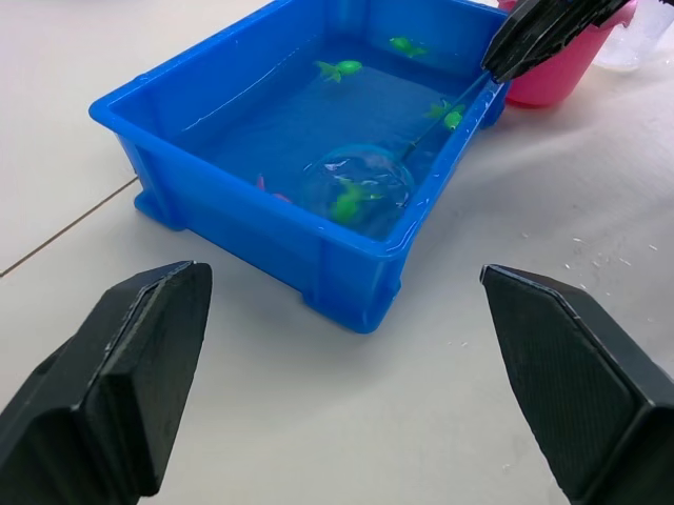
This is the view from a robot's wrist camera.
Camera-to-tub at pixel column 348, row 284 range, in millimetres? Write numbers in words.
Two hundred twelve millimetres.
So how far away from us is the spot at column 160, row 156 in this picture, in millimetres? Write numbers in words.
Two hundred seven millimetres.
What's the camera's distance to the spot at column 400, row 328, in millimetres? Write numbers in words.
Two hundred forty-four millimetres.
Which is closer to the camera if you compare the spot at column 369, row 350 and the spot at column 650, row 159?
The spot at column 369, row 350.
What is the true 3D distance from the tub at pixel column 348, row 284 to the spot at column 585, row 357, in millimetres? Write numbers in words.
One hundred fifty-one millimetres.
From where this photo was taken, how far away is the spot at column 585, row 357, in millimetres? Write numbers in words.
Sixty-five millimetres.
I want the one farther from the camera, the spot at column 331, row 387 or the spot at column 101, row 193.
The spot at column 101, row 193.
